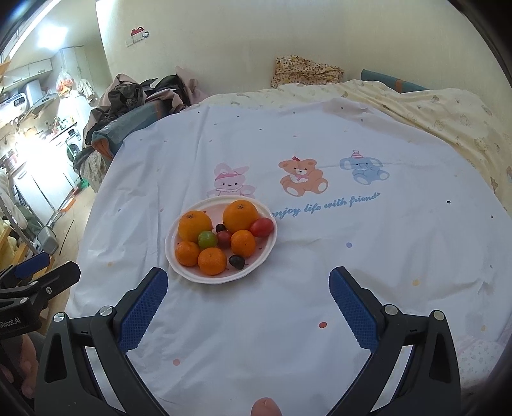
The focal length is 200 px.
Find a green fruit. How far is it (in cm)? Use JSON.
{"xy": [208, 239], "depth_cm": 30.9}
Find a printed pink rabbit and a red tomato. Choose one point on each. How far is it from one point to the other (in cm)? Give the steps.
Printed pink rabbit: at (229, 182), depth ≈ 46.1 cm
Red tomato: at (262, 227), depth ≈ 31.5 cm
Offset in the image plane ≈ 11.6 cm
Depth offset = 46.1 − 31.5 = 14.6 cm
Distance = √(offset in the image plane² + depth offset²) = √(11.6² + 14.6²) = 18.6 cm
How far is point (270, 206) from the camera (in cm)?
38.5
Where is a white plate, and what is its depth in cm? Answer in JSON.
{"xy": [180, 268], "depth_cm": 29.0}
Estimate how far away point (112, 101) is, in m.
0.636
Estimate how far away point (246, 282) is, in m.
0.276
